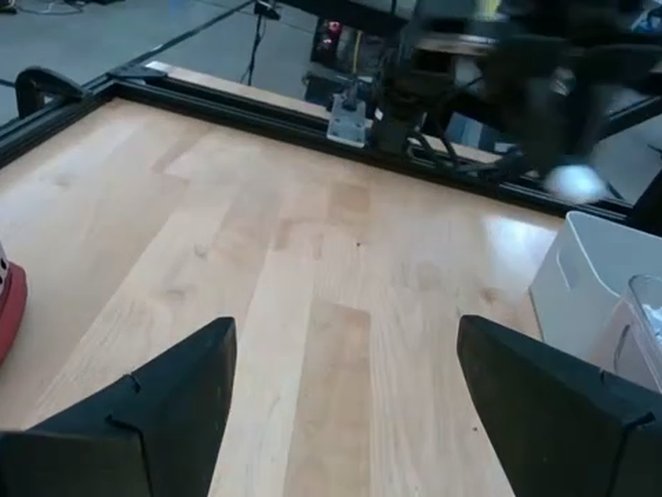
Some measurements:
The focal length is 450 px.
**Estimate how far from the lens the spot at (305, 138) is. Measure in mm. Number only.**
585

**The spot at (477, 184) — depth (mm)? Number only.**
607

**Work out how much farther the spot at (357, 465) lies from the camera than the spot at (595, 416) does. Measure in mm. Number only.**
191

